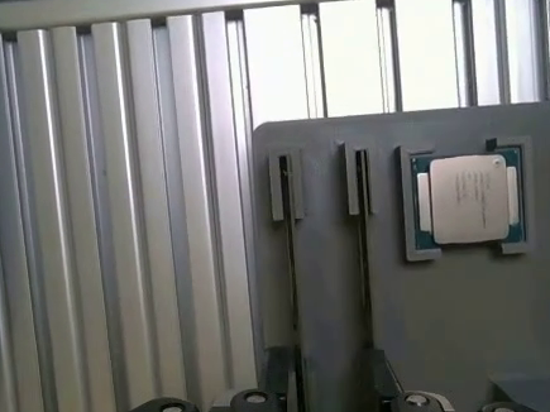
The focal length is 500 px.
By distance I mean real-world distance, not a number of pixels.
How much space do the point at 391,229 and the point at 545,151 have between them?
89 millimetres

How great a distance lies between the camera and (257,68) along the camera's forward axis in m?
0.268

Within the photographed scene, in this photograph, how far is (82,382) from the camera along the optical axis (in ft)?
0.890

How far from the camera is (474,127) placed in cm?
25.6

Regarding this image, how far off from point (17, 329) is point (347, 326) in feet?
0.594

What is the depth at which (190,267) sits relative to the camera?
0.270 metres

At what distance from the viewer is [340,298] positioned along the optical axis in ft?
0.849

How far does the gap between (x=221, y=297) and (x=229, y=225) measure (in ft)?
0.129

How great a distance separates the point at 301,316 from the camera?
25.9 cm

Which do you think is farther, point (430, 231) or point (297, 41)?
point (297, 41)

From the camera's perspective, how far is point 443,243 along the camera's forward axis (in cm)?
24.4

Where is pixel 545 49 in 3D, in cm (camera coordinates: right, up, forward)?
(14.4, 8.3, 26.4)

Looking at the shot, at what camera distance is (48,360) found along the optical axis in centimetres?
27.3

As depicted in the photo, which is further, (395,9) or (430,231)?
(395,9)

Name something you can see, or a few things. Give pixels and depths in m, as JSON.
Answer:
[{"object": "grey fixture plate", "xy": [473, 333], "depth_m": 0.256}, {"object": "processor chip", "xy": [467, 201], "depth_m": 0.242}]

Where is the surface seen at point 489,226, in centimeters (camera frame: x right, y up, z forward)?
(10.6, -1.0, 24.2)

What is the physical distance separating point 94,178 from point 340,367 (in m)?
0.167
